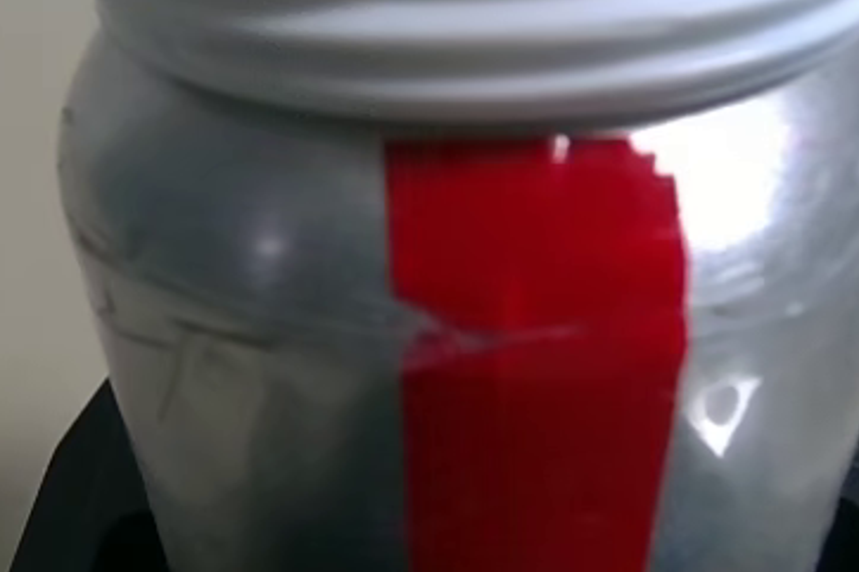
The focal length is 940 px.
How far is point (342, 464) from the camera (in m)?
0.06
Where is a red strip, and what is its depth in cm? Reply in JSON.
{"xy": [539, 250], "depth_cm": 5.5}
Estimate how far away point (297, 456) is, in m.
0.06
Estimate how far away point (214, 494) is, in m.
0.07
